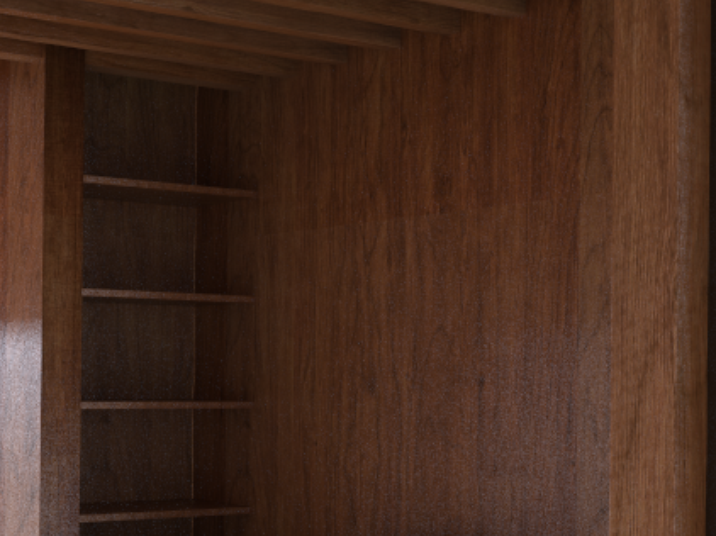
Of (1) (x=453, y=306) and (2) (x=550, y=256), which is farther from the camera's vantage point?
(1) (x=453, y=306)

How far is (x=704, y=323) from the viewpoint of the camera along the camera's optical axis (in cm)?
177

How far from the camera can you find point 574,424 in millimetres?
4131

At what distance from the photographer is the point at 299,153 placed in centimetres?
523

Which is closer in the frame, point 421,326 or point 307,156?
point 421,326

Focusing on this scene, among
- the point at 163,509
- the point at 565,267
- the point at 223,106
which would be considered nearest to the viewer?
the point at 565,267

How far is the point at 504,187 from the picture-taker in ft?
14.4

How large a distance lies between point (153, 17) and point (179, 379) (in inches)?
62.9

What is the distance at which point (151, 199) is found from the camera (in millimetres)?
5482

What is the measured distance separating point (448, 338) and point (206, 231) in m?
1.45

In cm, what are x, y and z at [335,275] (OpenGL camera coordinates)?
(-8, -3, -503)

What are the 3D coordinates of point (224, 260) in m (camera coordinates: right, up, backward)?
(-0.49, 0.03, -5.57)

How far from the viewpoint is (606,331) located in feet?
13.3

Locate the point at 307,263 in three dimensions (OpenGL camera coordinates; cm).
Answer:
(-17, 1, -515)

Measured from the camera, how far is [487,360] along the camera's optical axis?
4.42 metres

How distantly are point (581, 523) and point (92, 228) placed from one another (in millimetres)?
2262

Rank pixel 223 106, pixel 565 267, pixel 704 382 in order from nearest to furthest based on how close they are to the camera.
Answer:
pixel 704 382 → pixel 565 267 → pixel 223 106

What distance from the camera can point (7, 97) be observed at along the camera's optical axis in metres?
5.16

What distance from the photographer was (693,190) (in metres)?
1.77

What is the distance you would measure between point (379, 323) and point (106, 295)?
0.94 m

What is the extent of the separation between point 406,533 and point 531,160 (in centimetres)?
123

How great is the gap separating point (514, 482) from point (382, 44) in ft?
4.73
